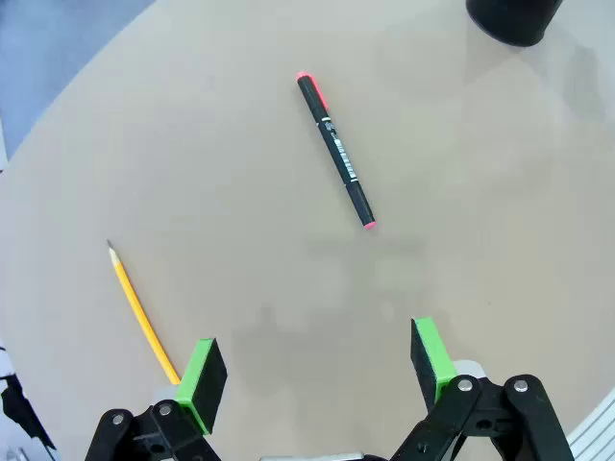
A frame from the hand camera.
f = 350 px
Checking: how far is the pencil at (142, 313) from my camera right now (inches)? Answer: 10.5
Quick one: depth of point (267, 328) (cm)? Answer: 25.4
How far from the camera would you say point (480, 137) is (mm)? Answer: 242
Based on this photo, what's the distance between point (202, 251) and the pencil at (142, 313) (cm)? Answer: 7.7
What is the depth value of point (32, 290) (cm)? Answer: 30.3
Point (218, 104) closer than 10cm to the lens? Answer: No.
